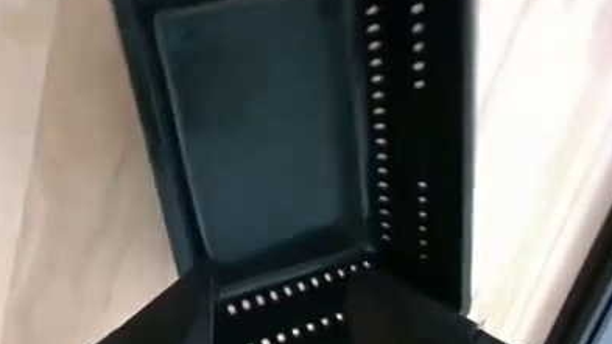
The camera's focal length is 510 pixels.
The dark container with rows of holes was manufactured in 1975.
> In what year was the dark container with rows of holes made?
It was made in 1975.
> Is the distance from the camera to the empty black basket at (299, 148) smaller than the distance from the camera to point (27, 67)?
No.
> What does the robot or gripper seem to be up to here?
Possibly reaching toward a container
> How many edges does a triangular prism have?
Nine edges
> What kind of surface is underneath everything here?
It is a pale surface with a wood-grain look.
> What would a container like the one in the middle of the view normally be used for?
It would normally be used for holding and organizing small items.
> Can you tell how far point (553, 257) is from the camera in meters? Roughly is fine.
Around 0.35 m.
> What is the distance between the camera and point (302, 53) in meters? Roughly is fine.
Around 0.22 m.
